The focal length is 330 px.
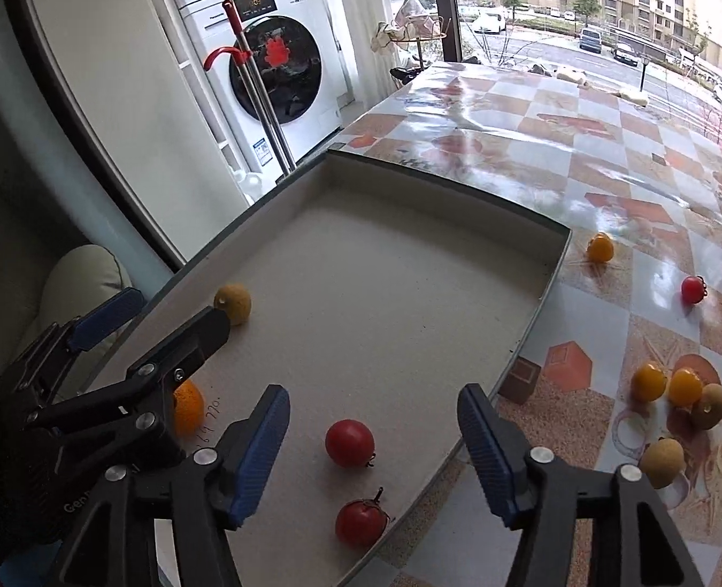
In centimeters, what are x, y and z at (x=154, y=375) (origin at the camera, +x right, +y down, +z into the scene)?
(-7.3, 2.8, 9.7)

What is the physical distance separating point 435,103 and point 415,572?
18.38 inches

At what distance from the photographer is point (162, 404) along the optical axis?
8.8 centimetres

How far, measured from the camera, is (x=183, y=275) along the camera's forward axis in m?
0.22

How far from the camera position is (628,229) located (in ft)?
0.64

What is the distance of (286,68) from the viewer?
1105 millimetres

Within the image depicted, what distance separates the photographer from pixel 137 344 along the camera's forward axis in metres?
0.20

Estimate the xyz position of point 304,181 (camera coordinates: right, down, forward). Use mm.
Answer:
(-49, -96, 268)

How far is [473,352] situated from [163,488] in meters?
0.16

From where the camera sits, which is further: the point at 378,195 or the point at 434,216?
the point at 378,195

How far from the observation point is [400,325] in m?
0.19

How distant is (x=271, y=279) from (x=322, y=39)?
176.0cm

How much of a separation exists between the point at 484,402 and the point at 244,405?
13.9 cm

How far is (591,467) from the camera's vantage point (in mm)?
117

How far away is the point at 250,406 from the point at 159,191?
2.323 ft

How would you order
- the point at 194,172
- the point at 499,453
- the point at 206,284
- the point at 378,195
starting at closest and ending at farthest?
the point at 499,453, the point at 206,284, the point at 378,195, the point at 194,172

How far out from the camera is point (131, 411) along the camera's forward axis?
3.50 inches

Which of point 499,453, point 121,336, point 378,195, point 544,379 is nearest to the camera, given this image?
point 499,453

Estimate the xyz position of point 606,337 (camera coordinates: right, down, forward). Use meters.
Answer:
(0.146, 0.025, 0.155)

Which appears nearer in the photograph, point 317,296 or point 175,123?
point 317,296

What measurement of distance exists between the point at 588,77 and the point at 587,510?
182.0 cm

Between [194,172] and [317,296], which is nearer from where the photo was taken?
[317,296]

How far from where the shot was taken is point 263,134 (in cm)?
116.6
